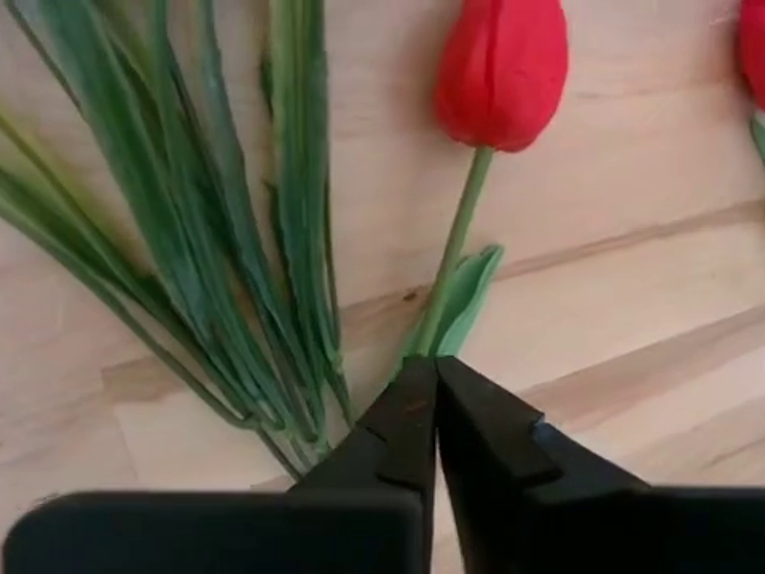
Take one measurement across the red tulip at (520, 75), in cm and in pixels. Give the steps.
Actual span ≈ 3.3 cm
Endpoints: (439, 75), (564, 75)
Span in pixels = 564 - 439 = 125 px
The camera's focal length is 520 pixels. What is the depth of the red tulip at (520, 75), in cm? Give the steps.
Distance from the camera = focal length · actual span / span in pixels = 520 · 3.3 / 125 = 13.7 cm
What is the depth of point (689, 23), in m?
0.173
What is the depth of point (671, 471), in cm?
24.0
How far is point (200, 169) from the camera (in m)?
0.131
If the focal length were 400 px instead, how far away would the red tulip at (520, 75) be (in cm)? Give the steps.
Distance from the camera = focal length · actual span / span in pixels = 400 · 3.3 / 125 = 10.6 cm
